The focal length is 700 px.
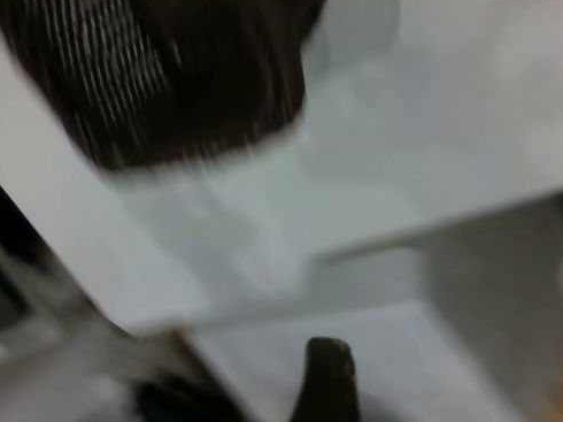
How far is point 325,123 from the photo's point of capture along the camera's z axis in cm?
46.1

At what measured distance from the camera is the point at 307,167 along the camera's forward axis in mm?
498

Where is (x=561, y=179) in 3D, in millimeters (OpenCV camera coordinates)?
(144, -16, 371)

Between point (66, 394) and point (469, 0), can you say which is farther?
point (66, 394)

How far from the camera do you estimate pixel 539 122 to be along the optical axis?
36.0 cm

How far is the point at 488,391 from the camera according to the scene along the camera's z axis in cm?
57.8

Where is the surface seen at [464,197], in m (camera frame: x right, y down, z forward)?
(0.108, -0.008, 0.418)

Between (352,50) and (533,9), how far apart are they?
11.0cm

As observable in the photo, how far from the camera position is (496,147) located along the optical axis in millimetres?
385

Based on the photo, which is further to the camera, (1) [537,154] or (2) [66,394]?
(2) [66,394]

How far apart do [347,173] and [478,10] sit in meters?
0.154

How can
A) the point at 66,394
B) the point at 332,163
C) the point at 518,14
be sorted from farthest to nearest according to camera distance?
the point at 66,394, the point at 332,163, the point at 518,14

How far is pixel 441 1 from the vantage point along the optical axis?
0.359 meters

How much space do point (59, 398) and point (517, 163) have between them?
1097 mm

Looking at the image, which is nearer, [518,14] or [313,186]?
[518,14]

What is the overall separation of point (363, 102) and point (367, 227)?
103 millimetres

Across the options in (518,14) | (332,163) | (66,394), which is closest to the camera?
(518,14)

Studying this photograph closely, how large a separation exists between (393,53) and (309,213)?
0.542 ft

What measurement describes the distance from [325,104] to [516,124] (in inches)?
4.95

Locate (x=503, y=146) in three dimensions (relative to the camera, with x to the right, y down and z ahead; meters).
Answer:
(0.119, -0.035, 0.381)

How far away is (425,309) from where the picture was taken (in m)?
0.554

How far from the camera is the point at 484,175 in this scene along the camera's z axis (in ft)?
1.313

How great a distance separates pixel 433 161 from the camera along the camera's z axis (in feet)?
1.376
